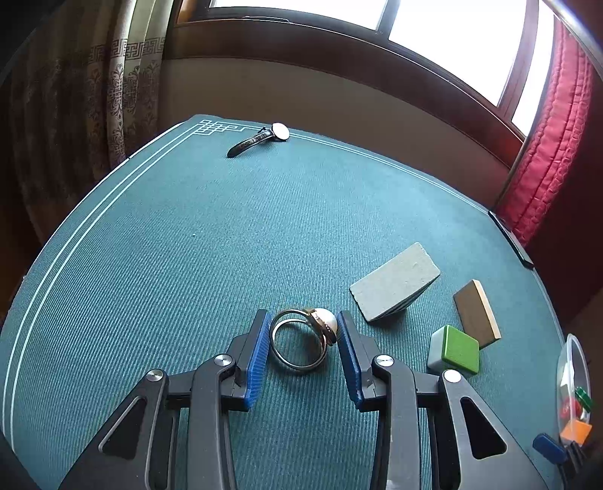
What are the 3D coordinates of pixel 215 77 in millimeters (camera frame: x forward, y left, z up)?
(422, 215, 444)

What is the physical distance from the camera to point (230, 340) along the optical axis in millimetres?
117

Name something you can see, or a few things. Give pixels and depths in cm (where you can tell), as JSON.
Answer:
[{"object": "clear plastic bowl", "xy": [575, 377]}, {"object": "grey wedge", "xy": [394, 281], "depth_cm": 14.5}, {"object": "pearl ring", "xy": [302, 341]}, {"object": "teal table", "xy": [189, 245], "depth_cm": 15.3}, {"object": "wooden block", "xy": [477, 313], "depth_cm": 15.0}, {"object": "wristwatch", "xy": [260, 138], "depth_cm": 27.0}]

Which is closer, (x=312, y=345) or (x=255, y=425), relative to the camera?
(x=255, y=425)

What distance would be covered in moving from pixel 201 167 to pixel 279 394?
230mm

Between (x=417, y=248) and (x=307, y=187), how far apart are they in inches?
5.37

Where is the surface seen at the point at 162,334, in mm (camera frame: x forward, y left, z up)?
(107, 77, -44)

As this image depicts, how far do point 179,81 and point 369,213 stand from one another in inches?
23.72

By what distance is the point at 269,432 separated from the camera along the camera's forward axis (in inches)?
3.48

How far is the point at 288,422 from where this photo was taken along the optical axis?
9.4 centimetres

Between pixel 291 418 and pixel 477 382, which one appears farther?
pixel 477 382

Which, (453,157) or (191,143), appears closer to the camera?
(191,143)

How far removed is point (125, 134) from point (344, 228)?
2.046 feet

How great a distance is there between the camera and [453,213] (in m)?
0.317

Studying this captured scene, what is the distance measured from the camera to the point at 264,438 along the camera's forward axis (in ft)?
0.281

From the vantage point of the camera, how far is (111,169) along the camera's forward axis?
1.438 feet

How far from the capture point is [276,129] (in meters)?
0.306

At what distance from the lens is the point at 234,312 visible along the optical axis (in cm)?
12.9
